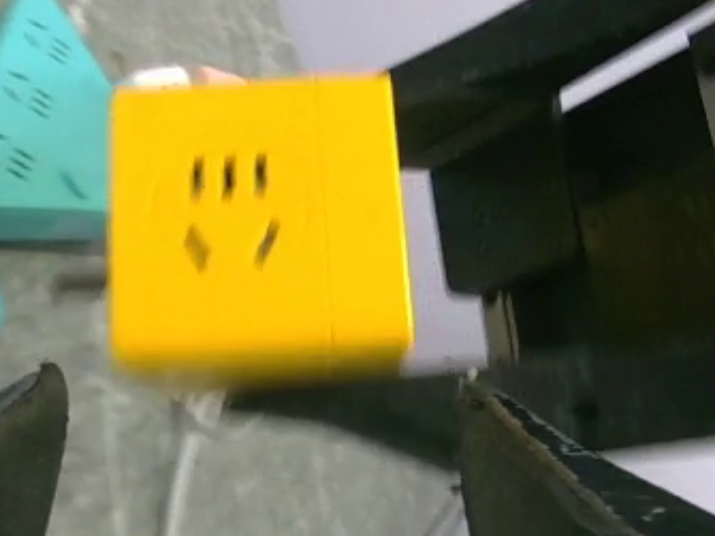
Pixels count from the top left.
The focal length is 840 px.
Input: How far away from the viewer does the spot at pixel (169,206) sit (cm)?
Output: 16.2 centimetres
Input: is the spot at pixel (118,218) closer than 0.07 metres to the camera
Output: no
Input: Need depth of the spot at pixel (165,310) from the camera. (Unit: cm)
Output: 15.7 centimetres
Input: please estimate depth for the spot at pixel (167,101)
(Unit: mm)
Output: 169 millimetres
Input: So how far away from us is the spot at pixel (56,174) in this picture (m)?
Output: 0.369 metres
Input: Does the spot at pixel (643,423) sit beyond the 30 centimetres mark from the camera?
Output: no
